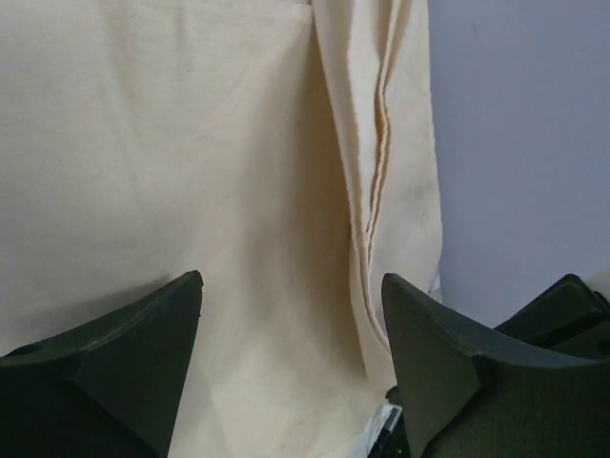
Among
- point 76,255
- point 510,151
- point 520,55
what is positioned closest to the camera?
point 76,255

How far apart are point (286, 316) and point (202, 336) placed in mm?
64

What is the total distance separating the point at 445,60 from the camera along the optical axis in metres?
0.543

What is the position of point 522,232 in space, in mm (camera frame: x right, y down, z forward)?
(346, -2, 597)

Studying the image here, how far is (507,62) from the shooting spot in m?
0.503

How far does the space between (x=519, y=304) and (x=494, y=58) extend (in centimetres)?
41.4

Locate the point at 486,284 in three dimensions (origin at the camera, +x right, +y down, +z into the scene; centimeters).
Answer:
(32.4, 9.3, 67.5)

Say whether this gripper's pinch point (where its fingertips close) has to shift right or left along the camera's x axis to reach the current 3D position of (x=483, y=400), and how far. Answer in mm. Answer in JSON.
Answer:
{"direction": "right", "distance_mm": 37}

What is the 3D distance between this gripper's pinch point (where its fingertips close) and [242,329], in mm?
54

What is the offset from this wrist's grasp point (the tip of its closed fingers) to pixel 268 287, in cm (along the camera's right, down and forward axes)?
(-1.5, 1.1, 5.4)

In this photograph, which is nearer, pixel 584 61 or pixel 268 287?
pixel 268 287

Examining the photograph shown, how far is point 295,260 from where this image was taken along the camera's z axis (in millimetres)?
225

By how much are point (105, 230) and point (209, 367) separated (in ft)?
0.268

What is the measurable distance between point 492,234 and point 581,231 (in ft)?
0.406

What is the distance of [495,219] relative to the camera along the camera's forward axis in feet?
2.010

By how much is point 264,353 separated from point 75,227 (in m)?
0.122

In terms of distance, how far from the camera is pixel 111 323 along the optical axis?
9.3cm

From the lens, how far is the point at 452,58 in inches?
21.14

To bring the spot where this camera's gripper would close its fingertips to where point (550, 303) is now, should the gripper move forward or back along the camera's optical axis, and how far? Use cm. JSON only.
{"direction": "forward", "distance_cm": 6.5}

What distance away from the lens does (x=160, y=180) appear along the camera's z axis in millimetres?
136

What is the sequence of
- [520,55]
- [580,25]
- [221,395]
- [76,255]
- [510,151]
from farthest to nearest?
[510,151]
[520,55]
[580,25]
[221,395]
[76,255]

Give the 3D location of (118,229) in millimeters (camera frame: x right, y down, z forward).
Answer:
(-64, -1, 125)

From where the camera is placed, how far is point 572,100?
485 mm

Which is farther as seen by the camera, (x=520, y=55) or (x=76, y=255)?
(x=520, y=55)

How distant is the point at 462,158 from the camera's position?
0.594 meters

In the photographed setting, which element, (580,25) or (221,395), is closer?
(221,395)

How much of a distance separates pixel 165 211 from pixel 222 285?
0.049 meters
